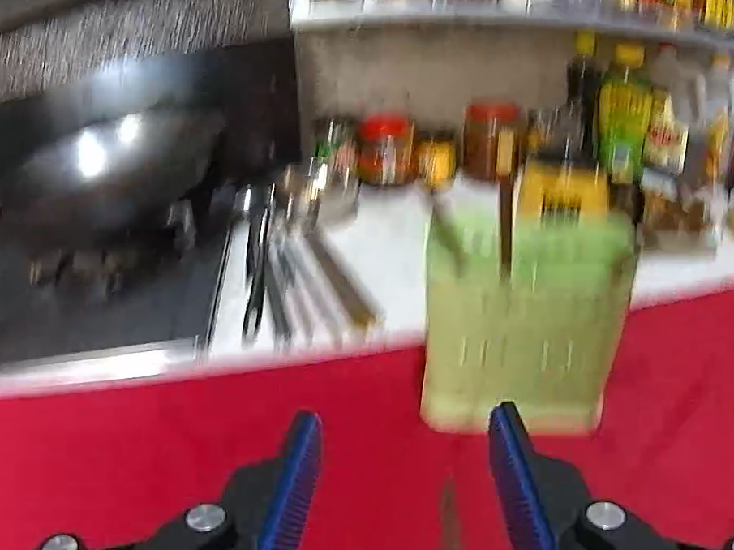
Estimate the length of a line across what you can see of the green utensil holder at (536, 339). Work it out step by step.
Actual size ~ 13.0 cm
Opposite edges: (427, 322), (622, 325)
Size in pixels = sqrt((622 - 427)**2 + (325 - 322)**2) = 195 px
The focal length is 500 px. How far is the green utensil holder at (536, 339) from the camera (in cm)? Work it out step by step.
Distance from the camera = focal length * actual size / size in pixels = 500 * 13.0 / 195 = 33.3 cm
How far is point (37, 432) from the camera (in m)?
0.34
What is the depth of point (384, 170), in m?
0.73
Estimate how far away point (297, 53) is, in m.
0.68
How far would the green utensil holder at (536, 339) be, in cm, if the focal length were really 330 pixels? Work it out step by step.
Distance from the camera = focal length * actual size / size in pixels = 330 * 13.0 / 195 = 22.0 cm
